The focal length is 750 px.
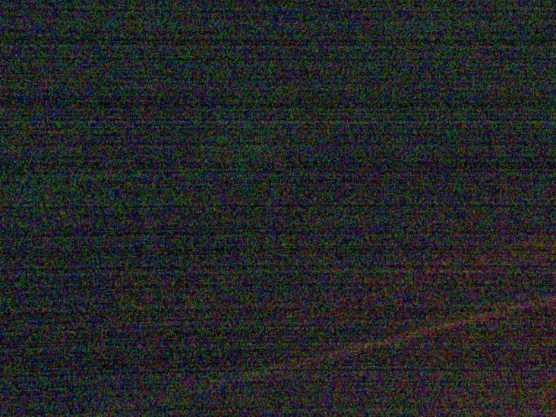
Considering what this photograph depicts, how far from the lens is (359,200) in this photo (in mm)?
10145

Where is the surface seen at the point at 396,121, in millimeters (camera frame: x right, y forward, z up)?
(1627, 10224, 1144)

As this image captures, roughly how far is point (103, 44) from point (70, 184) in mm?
1837

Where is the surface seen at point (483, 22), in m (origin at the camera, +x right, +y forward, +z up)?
(3.69, 13.02, 3.20)

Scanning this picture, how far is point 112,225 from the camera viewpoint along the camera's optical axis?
7.33m

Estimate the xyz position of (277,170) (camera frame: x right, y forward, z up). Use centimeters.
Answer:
(1, 1013, 49)

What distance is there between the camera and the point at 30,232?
6897 millimetres

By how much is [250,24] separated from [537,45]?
7457 millimetres

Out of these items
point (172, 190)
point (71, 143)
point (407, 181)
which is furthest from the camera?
point (407, 181)

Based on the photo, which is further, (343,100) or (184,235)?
(343,100)

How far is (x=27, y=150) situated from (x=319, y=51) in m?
4.22

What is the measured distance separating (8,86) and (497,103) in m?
9.99

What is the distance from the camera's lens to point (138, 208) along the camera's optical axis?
25.3 feet

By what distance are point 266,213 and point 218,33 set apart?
2.17m

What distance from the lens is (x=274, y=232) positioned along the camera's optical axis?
7339 millimetres

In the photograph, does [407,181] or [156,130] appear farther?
[407,181]

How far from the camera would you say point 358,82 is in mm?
9183

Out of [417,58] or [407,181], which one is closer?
[407,181]

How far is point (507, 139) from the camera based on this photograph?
12.6 metres

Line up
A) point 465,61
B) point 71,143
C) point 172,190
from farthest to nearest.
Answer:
point 465,61
point 172,190
point 71,143

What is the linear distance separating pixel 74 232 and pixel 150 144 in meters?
1.16

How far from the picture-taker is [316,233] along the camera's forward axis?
762cm

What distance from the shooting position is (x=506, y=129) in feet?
45.5
